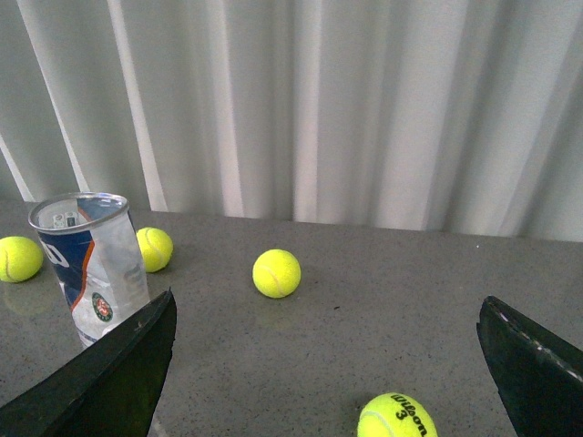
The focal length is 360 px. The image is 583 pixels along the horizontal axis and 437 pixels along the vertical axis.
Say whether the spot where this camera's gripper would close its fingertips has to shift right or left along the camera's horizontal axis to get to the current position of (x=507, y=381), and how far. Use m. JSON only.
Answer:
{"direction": "right", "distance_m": 0.044}

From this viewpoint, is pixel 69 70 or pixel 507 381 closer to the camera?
pixel 507 381

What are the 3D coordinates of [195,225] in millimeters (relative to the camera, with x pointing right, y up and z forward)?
(-184, -5, 693)

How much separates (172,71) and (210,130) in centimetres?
11.5

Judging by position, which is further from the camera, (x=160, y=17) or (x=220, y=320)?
(x=160, y=17)

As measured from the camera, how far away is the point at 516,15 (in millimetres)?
509

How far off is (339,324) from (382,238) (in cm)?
23.7

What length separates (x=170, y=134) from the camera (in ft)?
2.16

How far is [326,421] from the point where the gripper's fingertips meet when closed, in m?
0.31

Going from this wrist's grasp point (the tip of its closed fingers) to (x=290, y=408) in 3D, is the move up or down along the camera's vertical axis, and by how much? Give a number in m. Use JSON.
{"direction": "down", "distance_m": 0.169}

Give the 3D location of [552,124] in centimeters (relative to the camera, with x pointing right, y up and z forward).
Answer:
(41.4, 15.7, 57.0)

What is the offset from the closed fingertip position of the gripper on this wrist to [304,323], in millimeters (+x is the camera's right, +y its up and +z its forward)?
(9, -109, 374)

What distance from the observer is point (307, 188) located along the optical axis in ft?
2.21

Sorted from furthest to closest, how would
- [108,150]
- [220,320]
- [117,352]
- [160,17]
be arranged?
[108,150], [160,17], [220,320], [117,352]

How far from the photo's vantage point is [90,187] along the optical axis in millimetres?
720

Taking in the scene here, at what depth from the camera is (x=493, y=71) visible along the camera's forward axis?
553mm

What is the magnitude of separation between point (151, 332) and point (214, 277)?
0.48m

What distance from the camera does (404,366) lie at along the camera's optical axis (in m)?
0.41

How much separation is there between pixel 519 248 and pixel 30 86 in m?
0.92

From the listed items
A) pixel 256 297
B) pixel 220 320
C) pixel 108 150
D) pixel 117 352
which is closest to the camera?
pixel 117 352

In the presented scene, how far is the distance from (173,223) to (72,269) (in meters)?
0.38

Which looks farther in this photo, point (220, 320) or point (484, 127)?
point (484, 127)

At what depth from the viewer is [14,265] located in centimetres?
51.9

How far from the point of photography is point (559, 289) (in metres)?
0.54

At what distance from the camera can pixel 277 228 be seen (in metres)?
0.69

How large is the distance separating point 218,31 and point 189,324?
0.43 m

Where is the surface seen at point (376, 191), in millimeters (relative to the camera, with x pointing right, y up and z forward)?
(156, 58, 668)
